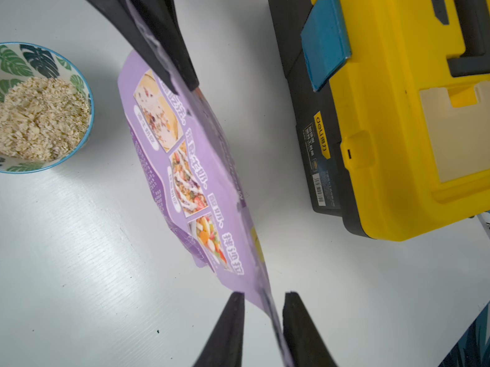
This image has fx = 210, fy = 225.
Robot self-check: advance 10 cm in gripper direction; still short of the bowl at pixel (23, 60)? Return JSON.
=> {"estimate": true}
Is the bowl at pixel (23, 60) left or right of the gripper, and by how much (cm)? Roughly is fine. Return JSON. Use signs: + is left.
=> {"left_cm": 25}
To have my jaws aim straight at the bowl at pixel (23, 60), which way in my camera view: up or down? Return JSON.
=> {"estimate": "up"}
